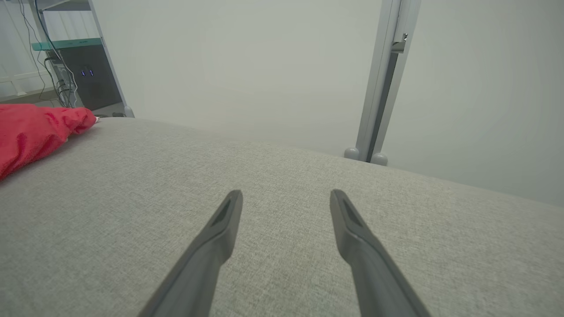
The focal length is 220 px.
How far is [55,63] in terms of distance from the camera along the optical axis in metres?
1.454

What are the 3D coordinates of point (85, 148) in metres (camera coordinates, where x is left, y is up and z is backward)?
(0.261, 0.038, -0.282)

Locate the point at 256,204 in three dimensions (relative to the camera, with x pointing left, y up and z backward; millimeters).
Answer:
(21, -24, -180)

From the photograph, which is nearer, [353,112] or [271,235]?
[271,235]

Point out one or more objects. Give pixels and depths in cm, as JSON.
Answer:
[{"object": "metal post", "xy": [379, 87], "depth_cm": 48.8}]

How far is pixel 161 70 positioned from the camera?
2.438 feet

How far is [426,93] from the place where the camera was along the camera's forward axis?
17.69 inches

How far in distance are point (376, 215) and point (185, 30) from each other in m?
0.736

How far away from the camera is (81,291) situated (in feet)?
0.381

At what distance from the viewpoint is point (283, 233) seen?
0.153m

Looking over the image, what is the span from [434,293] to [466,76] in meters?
0.471

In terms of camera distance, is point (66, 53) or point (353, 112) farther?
point (66, 53)

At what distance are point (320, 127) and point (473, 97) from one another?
32.7cm

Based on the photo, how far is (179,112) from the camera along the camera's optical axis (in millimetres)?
807

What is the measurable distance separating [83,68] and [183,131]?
1.903 meters

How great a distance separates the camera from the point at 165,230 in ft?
0.507

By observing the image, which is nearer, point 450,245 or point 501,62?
point 450,245

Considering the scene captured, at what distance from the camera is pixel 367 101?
1.673ft
